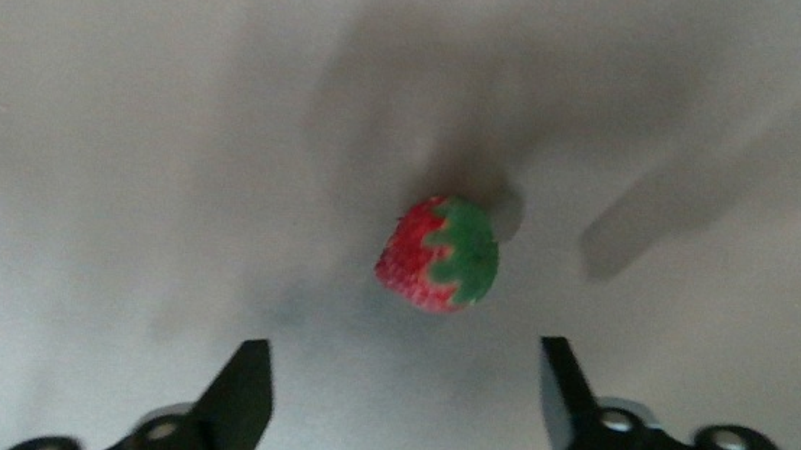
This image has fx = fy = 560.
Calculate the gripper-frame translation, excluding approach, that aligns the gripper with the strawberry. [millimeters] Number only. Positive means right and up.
9, 35
